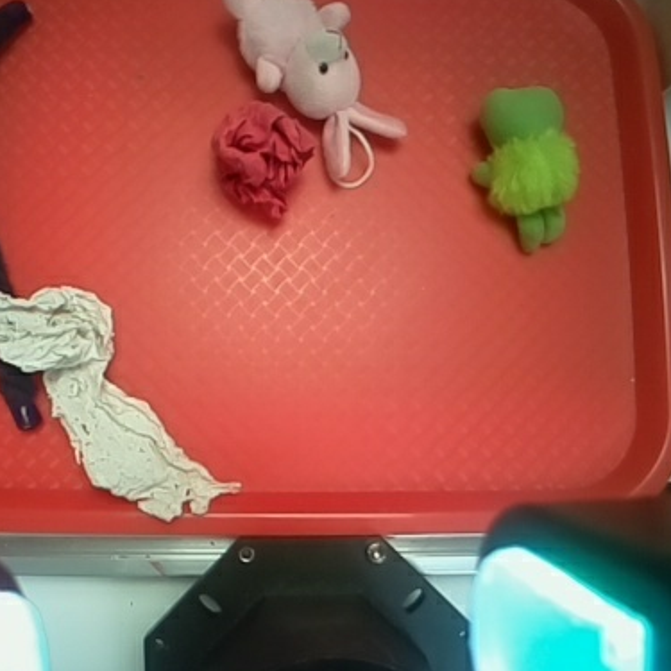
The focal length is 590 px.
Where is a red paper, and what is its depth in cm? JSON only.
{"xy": [263, 161], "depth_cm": 25.6}
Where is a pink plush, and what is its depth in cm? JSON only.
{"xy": [308, 56], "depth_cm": 26.6}
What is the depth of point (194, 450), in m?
0.284
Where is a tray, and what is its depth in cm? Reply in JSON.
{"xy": [435, 394], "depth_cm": 28.8}
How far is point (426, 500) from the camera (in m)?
0.280
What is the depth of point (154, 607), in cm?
28.1
